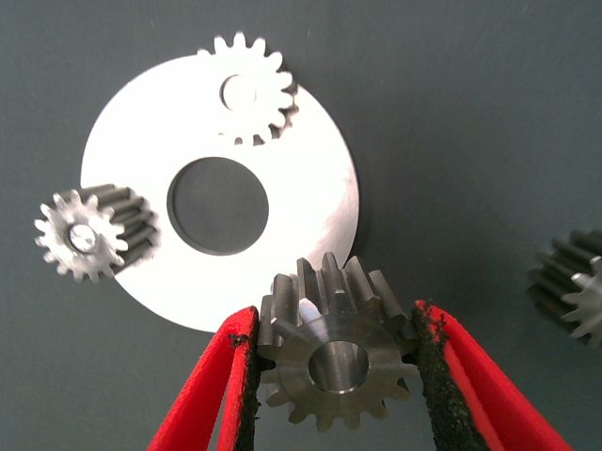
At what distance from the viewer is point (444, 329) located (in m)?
0.080

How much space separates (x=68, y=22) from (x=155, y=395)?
201 millimetres

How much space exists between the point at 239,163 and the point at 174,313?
0.087m

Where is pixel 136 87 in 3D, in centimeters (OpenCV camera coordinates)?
(-7.8, -6.1, 16.5)

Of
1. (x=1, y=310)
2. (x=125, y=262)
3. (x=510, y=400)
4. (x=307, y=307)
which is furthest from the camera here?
(x=1, y=310)

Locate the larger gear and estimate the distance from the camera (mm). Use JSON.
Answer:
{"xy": [573, 286], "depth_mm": 165}

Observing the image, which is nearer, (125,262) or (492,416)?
(492,416)

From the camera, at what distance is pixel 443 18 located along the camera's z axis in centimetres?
16.4

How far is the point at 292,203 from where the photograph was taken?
0.580ft

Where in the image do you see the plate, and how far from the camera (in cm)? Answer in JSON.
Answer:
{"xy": [310, 212], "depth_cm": 17.8}

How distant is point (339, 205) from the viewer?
17.7 cm

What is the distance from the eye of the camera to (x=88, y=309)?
0.199m

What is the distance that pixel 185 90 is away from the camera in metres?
0.165

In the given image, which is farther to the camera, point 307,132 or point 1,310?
point 1,310

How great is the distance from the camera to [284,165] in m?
0.172

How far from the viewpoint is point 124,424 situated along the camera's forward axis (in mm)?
214

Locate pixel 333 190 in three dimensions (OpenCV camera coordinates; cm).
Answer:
(1.3, -1.5, 17.5)

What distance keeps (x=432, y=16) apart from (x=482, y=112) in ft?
0.165

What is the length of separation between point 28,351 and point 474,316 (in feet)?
0.828

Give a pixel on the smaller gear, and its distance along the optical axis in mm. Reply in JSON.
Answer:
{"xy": [331, 361], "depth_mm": 91}
